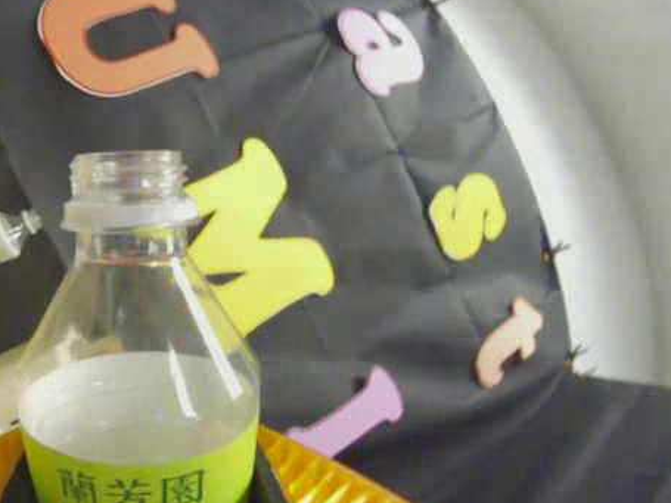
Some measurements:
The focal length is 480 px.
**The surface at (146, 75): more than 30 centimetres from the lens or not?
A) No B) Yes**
B

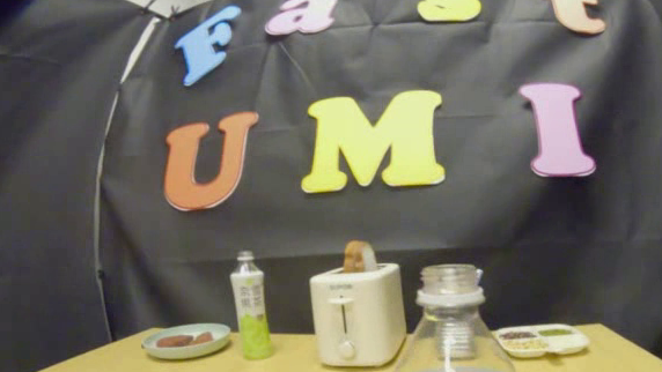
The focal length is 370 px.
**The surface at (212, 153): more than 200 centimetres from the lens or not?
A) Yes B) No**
B

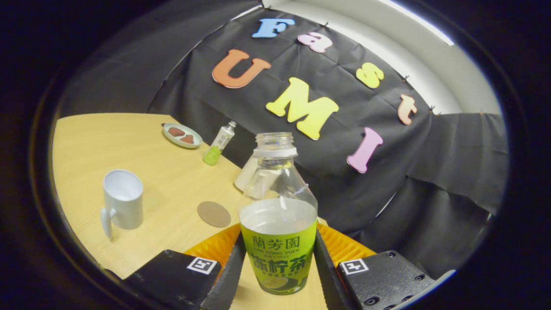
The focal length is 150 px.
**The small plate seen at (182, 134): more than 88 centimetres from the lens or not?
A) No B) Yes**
A

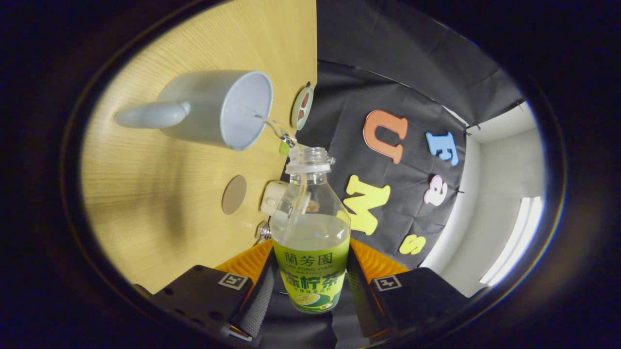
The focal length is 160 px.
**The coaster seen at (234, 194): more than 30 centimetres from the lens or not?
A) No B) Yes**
B

